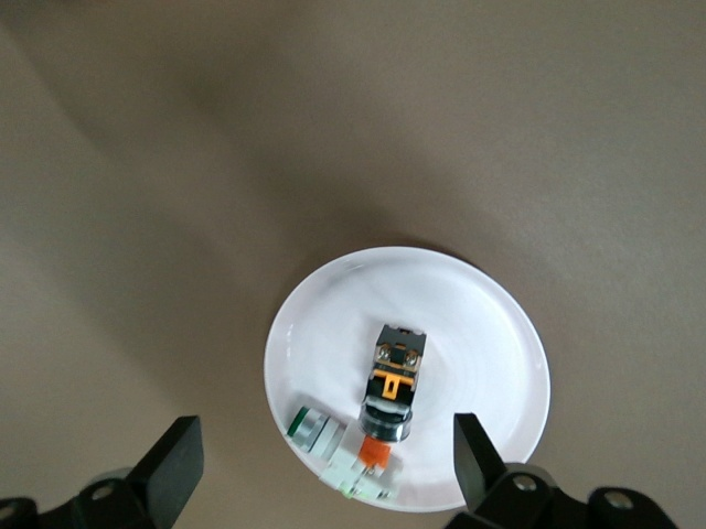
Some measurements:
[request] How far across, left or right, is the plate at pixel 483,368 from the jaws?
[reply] Right: 9.3 cm
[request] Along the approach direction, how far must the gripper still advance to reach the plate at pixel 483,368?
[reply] About 10.5 cm
